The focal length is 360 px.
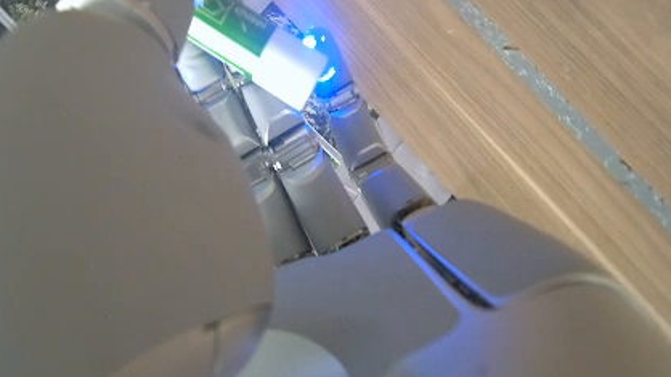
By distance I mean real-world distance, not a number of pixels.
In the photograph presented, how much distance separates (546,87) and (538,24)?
0.169ft

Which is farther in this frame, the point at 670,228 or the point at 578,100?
the point at 670,228

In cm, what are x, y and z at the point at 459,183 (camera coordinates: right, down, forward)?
(16.2, -0.8, 51.8)

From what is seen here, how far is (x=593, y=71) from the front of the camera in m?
0.253

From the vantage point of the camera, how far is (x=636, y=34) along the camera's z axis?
219 millimetres

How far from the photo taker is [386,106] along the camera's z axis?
51.1cm

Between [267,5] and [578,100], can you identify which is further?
[267,5]

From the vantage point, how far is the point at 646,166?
28.2 centimetres

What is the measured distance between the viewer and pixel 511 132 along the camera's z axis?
359 millimetres

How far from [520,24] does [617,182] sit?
0.461ft

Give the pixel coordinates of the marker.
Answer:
(243,40)

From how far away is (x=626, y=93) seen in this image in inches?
9.80

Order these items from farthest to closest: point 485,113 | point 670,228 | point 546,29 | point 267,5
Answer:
point 267,5, point 485,113, point 670,228, point 546,29

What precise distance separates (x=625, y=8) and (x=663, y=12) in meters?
0.016

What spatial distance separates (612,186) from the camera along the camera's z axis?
12.56 inches

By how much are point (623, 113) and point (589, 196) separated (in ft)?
0.343

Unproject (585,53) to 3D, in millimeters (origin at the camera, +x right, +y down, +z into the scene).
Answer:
(153, -78, 248)

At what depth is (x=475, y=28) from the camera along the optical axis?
0.293 meters
